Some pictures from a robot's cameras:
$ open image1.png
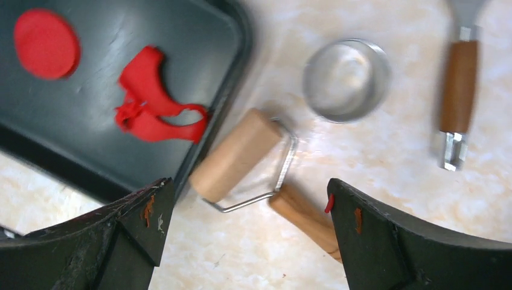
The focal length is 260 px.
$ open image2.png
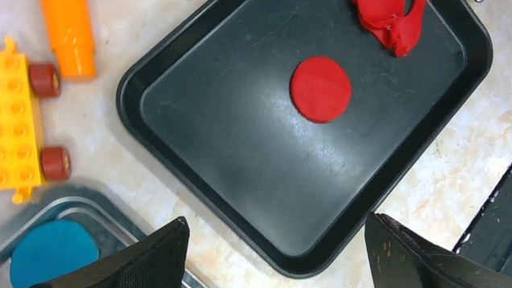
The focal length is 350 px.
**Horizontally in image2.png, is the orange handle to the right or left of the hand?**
left

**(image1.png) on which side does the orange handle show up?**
right

